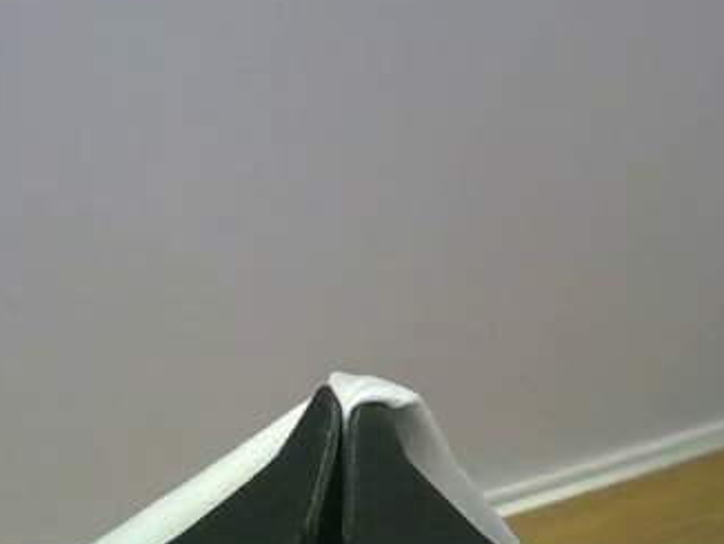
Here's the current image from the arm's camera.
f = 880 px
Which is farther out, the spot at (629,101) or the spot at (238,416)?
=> the spot at (238,416)
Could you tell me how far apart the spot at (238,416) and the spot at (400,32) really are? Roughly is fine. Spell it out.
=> twelve inches
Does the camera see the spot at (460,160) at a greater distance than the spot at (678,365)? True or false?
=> false
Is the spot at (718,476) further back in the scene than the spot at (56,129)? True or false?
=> true
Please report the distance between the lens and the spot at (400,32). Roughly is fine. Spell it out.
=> sixteen inches
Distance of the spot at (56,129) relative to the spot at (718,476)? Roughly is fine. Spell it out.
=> twenty-two inches
